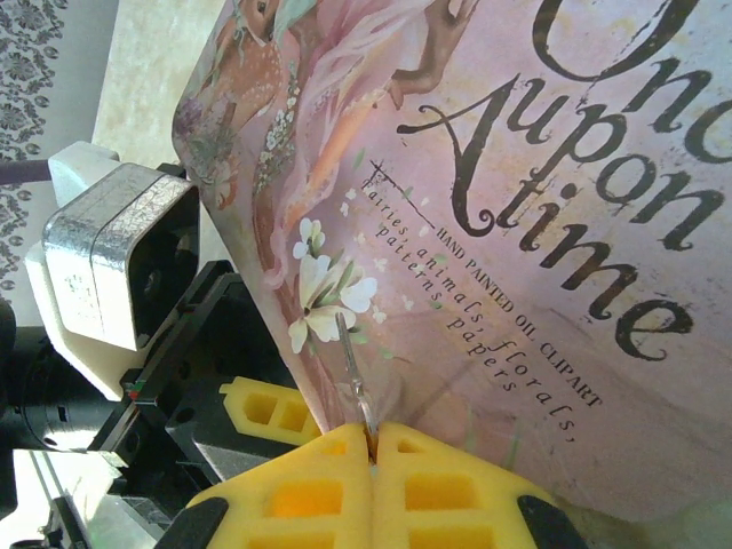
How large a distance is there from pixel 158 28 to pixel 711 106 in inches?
19.57

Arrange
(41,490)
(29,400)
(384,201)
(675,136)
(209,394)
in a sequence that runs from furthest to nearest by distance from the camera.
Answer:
(41,490)
(29,400)
(209,394)
(384,201)
(675,136)

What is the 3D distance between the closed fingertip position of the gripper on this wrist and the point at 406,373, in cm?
1.8

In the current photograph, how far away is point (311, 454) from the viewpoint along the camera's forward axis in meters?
0.077

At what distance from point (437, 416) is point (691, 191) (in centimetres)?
5.9

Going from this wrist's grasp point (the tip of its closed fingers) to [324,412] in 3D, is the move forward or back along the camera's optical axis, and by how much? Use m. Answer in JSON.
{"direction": "forward", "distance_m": 0.020}

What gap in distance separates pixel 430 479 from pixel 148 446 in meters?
0.116

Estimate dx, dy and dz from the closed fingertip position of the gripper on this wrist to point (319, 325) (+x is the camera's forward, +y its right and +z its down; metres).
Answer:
(0.025, -0.013, -0.023)

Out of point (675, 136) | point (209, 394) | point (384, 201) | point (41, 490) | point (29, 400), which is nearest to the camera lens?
point (675, 136)

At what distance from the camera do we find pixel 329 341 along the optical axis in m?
0.115

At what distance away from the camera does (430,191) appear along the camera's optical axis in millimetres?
100

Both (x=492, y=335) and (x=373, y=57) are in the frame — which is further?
(x=373, y=57)

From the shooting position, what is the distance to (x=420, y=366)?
96 mm

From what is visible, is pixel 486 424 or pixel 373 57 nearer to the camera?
pixel 486 424

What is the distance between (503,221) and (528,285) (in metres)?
0.014

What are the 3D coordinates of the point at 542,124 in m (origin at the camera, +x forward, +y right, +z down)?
(0.084, 0.033, -0.029)

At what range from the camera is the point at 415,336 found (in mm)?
98

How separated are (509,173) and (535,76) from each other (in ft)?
0.062

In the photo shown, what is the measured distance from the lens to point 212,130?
0.165 metres

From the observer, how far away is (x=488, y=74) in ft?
0.303

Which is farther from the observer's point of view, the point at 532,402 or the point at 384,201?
the point at 384,201

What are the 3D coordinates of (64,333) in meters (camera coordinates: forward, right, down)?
(0.132, -0.089, 0.016)

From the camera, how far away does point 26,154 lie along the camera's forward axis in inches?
21.88

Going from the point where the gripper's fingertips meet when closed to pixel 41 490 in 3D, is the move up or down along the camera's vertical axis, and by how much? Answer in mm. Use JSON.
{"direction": "down", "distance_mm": 214}

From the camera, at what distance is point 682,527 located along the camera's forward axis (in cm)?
6.4

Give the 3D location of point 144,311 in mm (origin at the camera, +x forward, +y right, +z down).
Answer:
(129, -64, 9)

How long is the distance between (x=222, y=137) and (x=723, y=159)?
0.473 feet
